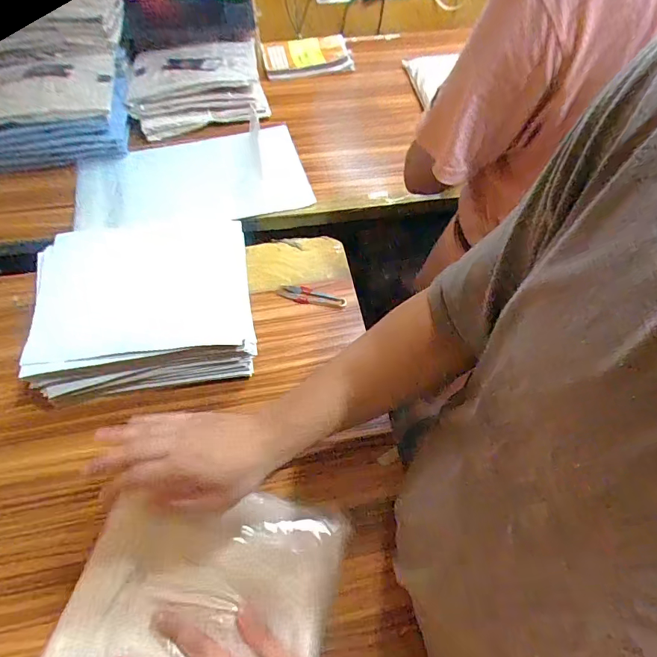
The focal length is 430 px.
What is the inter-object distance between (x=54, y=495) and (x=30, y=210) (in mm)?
467

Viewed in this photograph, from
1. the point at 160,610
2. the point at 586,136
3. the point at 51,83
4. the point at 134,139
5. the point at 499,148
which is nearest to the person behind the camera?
the point at 586,136

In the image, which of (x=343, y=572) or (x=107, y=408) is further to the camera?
(x=107, y=408)

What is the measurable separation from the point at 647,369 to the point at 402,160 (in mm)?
741

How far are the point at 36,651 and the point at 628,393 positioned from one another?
21.52 inches

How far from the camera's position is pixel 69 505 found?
48.2 cm

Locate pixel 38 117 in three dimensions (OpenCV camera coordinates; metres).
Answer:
(-0.457, -0.332, 0.672)

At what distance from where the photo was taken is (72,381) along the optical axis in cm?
49.8

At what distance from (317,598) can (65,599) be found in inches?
10.11

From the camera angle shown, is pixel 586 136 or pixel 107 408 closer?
pixel 586 136

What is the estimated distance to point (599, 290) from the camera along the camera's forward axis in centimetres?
19.5

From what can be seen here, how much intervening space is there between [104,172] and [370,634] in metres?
0.834

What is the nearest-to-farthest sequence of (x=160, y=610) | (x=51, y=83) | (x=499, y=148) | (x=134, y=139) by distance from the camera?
(x=160, y=610) → (x=499, y=148) → (x=51, y=83) → (x=134, y=139)

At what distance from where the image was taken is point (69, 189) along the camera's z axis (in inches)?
31.27

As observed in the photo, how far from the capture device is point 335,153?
2.692 ft

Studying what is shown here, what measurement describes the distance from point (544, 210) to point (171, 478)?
14.85 inches

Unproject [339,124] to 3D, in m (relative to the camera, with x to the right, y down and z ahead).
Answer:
(0.022, -0.417, 0.872)

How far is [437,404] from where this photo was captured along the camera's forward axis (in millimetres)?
384

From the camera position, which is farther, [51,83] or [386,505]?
[51,83]

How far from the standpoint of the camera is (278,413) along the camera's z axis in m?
0.420

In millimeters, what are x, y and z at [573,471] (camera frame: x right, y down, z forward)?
(113, 66, 197)

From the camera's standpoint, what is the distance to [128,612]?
403 mm

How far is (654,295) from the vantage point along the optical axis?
0.561 ft
